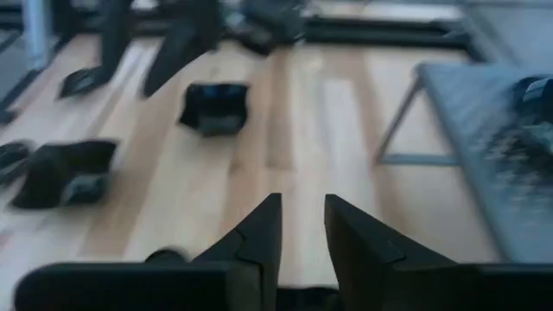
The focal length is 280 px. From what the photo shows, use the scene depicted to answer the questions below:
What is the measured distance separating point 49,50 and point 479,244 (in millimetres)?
676

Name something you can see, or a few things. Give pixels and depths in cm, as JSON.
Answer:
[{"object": "wavy square plate", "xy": [214, 105], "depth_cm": 38.0}]

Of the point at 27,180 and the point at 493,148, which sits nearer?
the point at 493,148

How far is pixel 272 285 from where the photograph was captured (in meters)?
0.077

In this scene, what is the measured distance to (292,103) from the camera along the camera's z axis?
42.5cm

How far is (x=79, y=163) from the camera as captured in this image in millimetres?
316

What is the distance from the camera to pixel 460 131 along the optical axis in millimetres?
206

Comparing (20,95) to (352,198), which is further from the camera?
(20,95)

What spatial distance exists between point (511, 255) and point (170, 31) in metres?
0.249

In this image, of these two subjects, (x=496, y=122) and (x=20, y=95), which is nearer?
(x=496, y=122)

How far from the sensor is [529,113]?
7.96 inches

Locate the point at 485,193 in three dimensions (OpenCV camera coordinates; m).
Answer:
(0.130, 0.022, 0.173)

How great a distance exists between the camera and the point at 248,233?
0.237 feet

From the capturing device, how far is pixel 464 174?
187 mm

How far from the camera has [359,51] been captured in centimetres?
52.1

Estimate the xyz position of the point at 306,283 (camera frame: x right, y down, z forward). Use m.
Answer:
(0.030, 0.120, 0.266)

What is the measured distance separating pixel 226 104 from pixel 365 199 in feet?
0.705

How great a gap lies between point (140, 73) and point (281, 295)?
409mm
